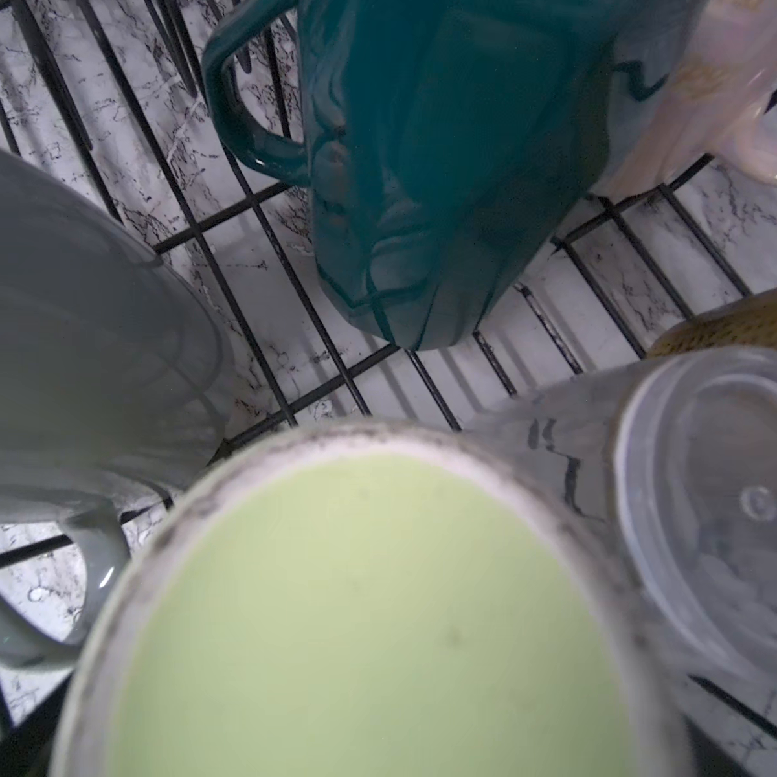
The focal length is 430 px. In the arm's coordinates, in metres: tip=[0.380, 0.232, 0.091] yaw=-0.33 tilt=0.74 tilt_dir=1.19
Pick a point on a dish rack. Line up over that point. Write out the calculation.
Dish rack: at (18, 751)
Where the gripper would land: (348, 574)
Error right in the image ≈ -0.047 m
Error up in the image ≈ -0.007 m
Image right, in the arm's axes = (cos(yaw), sin(yaw)) = (cos(-0.33), sin(-0.33)) = (0.946, -0.324)
Image up, in the arm's axes = (-sin(yaw), cos(yaw)) = (0.324, 0.946)
Move = error right × image right + error up × image up = -0.047 × (0.946, -0.324) + (-0.007) × (0.324, 0.946) = (-0.047, 0.009) m
Target = tip + move = (0.380, 0.232) + (-0.047, 0.009) = (0.333, 0.241) m
Distance to move = √((-0.047)² + 0.009²) = 0.048 m
Already lined up (within 0.02 m)? 0.048 ≥ 0.02, so no
